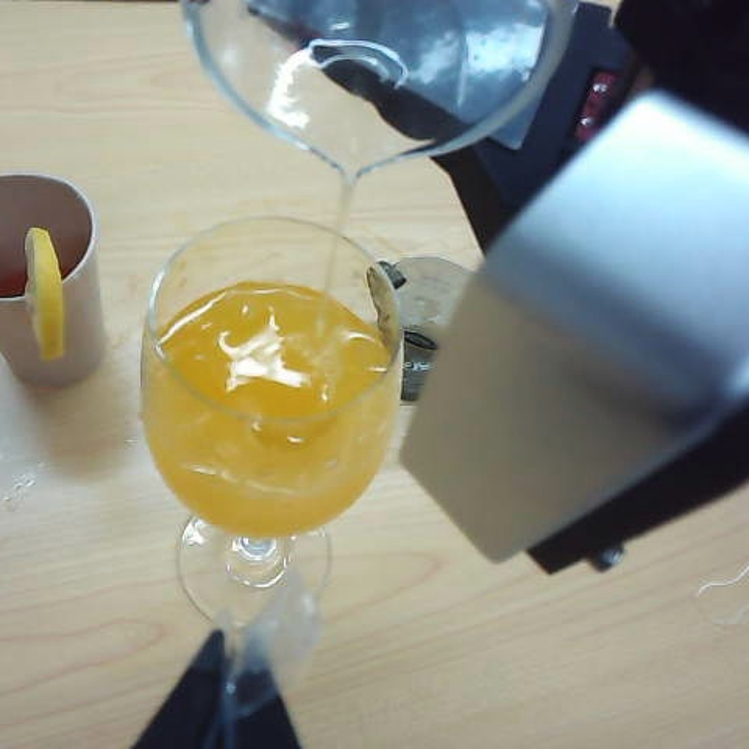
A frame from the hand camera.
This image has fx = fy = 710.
What's the sideways correction so the jaws line up with the lemon slice?
[A] 9.0 centimeters to the right [B] 9.0 centimeters to the left
[B]
what depth is the goblet at
[A] 12.7 centimeters [B] 18.7 centimeters [C] 27.6 centimeters
[B]
I need the approach-axis distance from the fingertips to the lemon slice.
[A] 18.8 centimeters [B] 10.0 centimeters
[A]
pointing line of jaws within 3 centimeters of the goblet
[A] No [B] Yes
[B]
